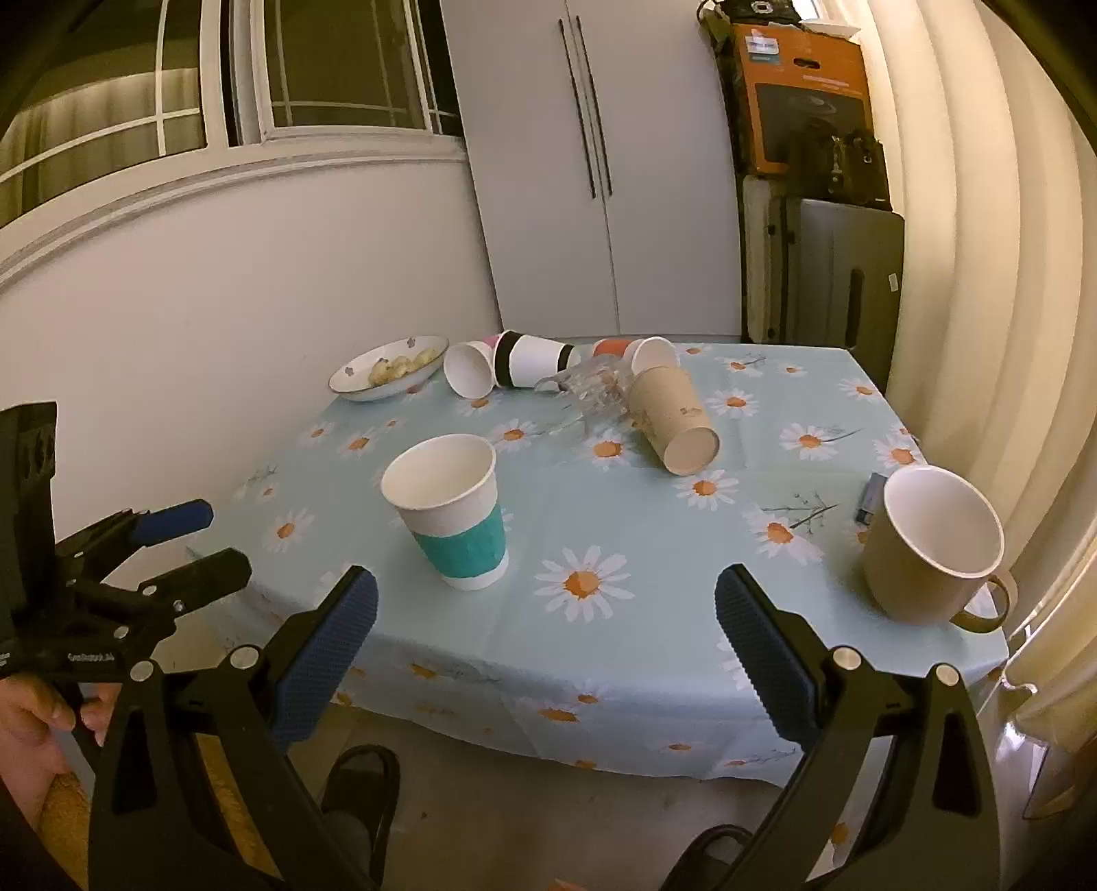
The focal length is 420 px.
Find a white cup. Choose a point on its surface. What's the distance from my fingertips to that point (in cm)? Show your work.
Where the fingertips would meet: at (547, 572), depth ≈ 12.9 cm
White cup: at (470, 539), depth ≈ 25.3 cm
Forward = object depth − fingertip depth = 25.3 − 12.9 = 12.4 cm
Right of the fingertips ≈ -4.6 cm
Down from the fingertips ≈ 1.5 cm
Straight-line distance = √(forward² + right² + down²) = √(12.4² + (-4.6)² + 1.5²) = 13.3 cm
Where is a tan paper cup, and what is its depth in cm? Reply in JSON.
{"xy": [668, 412], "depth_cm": 33.3}
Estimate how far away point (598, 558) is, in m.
0.292
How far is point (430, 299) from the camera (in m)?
1.326
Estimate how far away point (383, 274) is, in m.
1.082
